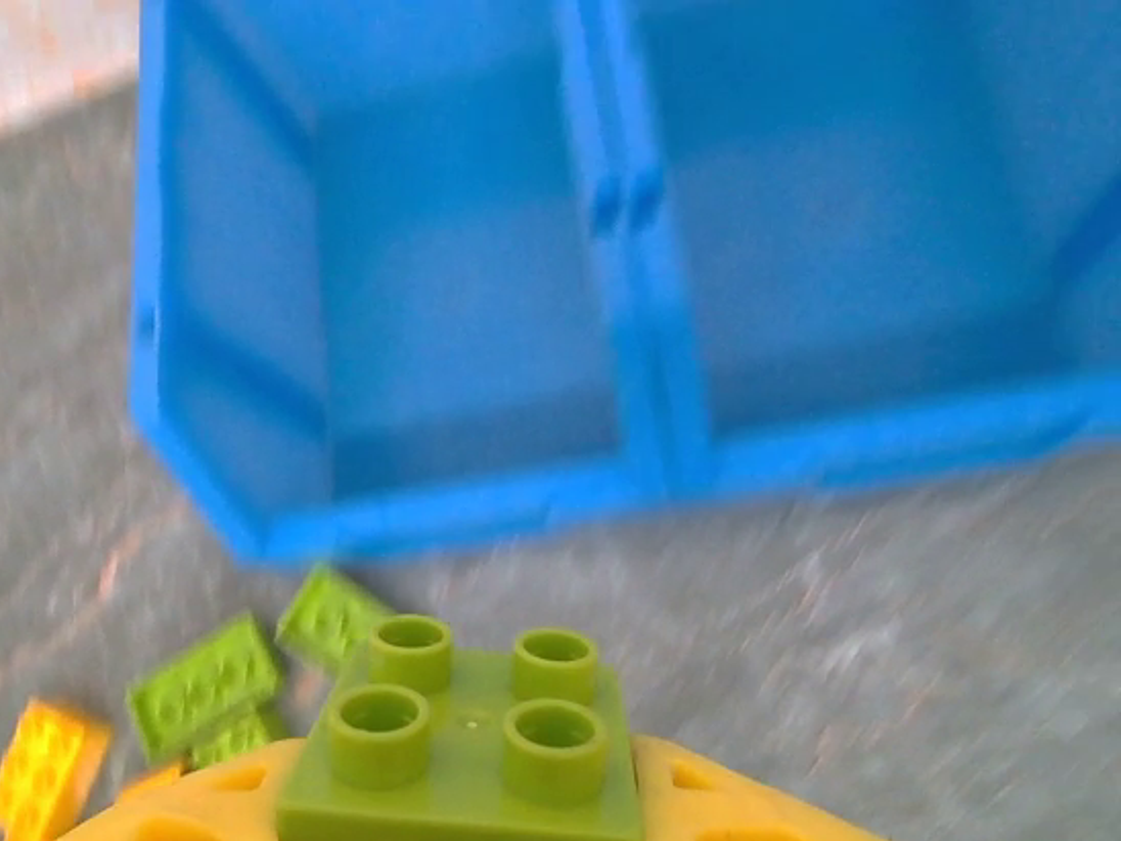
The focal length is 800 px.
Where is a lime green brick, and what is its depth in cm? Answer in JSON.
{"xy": [254, 727], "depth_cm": 30.4}
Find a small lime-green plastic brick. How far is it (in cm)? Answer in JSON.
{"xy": [228, 674], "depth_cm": 32.2}
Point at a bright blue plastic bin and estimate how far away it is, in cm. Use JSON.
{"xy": [496, 267], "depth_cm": 34.0}
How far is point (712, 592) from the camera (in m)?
0.288
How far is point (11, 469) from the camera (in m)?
0.392
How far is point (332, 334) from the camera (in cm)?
35.4
